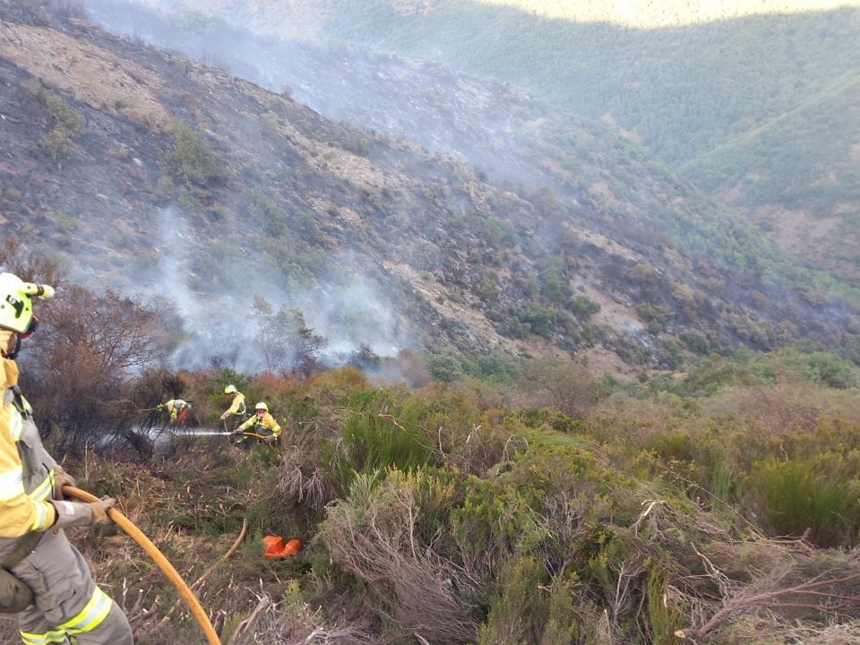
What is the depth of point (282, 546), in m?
4.137
